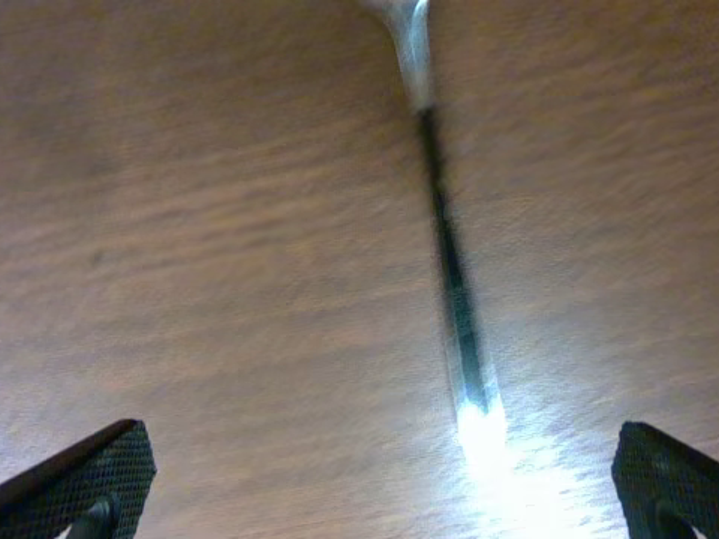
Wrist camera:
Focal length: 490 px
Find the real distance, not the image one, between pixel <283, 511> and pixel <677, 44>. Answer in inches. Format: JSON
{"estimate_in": 7.8}

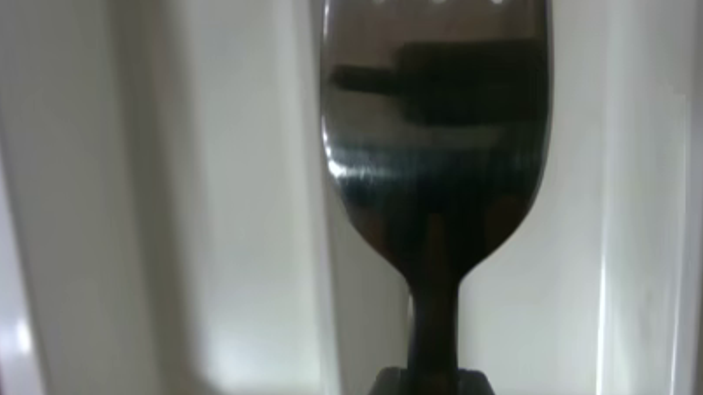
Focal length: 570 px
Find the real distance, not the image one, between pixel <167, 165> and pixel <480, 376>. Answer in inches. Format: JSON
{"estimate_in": 6.7}

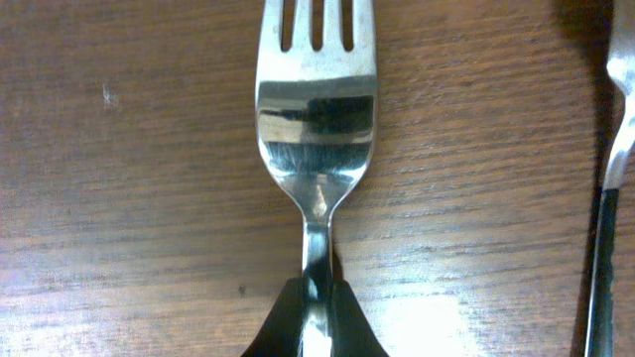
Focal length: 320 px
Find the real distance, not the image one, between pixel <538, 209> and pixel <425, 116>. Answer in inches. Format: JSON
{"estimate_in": 1.7}

